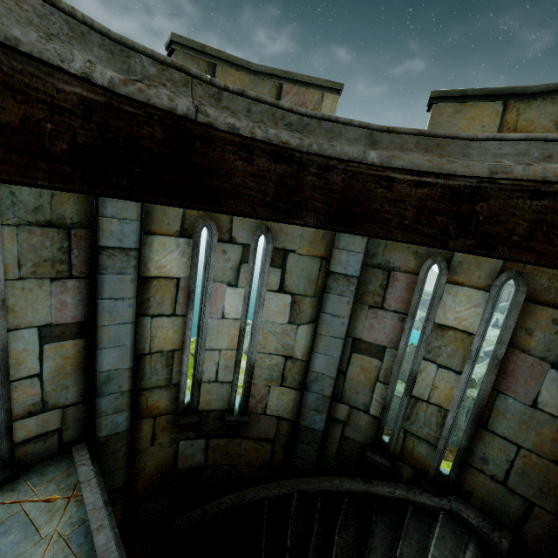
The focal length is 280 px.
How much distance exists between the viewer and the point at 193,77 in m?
1.38

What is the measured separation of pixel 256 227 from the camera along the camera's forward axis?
4.53 metres

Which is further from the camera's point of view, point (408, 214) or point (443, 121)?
point (443, 121)

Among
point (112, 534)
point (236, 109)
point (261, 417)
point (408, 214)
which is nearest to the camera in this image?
point (236, 109)

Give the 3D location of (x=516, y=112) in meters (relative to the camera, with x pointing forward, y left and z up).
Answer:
(3.51, -2.99, 2.09)

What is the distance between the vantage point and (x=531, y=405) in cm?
360

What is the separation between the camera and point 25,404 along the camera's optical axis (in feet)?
11.9

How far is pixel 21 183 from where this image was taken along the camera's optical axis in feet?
3.30

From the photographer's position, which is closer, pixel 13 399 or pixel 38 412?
pixel 13 399

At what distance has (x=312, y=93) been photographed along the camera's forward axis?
4.11 m

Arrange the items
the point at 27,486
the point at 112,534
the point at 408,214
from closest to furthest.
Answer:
the point at 408,214 < the point at 112,534 < the point at 27,486

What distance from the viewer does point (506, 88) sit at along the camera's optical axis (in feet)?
11.4

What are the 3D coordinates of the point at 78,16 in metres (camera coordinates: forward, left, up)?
(1.05, 0.75, 0.99)

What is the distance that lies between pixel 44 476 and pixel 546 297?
273 inches

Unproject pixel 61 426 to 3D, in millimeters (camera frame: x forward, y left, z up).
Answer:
(4004, 3122, -2121)

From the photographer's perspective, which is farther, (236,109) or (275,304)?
(275,304)

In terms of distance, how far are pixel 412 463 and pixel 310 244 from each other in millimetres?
4006

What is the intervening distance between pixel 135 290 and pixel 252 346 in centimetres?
215

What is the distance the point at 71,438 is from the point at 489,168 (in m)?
5.78

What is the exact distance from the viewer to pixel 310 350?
4.99 metres

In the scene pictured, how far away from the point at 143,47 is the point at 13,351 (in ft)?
12.8

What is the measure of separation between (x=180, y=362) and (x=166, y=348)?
357mm

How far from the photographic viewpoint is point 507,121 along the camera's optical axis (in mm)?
3557
